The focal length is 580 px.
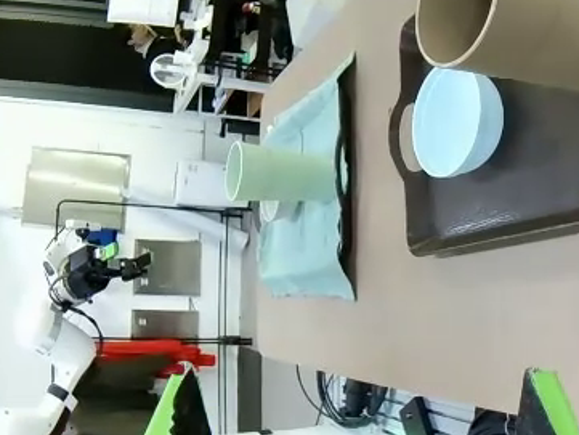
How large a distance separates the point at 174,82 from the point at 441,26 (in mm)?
3270

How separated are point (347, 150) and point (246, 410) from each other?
3.76 meters

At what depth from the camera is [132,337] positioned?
418.5 centimetres

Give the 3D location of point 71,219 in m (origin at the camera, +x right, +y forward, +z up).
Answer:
(-1.638, 4.162, -0.010)

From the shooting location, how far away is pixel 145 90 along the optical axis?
4.47 metres

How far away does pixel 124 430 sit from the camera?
3792 mm

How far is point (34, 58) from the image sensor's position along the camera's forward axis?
4228 millimetres

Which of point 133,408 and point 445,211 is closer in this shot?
point 445,211

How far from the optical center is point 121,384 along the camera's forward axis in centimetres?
402.6

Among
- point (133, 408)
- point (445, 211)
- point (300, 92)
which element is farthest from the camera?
point (133, 408)

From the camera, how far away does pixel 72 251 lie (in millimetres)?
1072

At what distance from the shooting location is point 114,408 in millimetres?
3903

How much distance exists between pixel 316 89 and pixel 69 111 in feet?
12.36

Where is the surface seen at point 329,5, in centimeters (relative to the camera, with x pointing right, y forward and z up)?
(18.1, 271.4, 103.5)

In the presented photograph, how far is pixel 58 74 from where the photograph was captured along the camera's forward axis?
4278 millimetres

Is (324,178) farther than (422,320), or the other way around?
(324,178)

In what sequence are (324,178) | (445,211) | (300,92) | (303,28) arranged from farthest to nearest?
(303,28) > (300,92) > (324,178) > (445,211)

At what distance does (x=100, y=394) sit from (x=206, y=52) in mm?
2506

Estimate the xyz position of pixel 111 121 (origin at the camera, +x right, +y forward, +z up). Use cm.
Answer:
(-139.6, 436.2, 74.2)

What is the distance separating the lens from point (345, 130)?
0.84m

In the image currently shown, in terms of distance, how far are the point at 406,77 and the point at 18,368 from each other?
4.05 m

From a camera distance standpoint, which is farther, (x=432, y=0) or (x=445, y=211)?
(x=445, y=211)

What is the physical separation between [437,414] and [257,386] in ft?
11.72
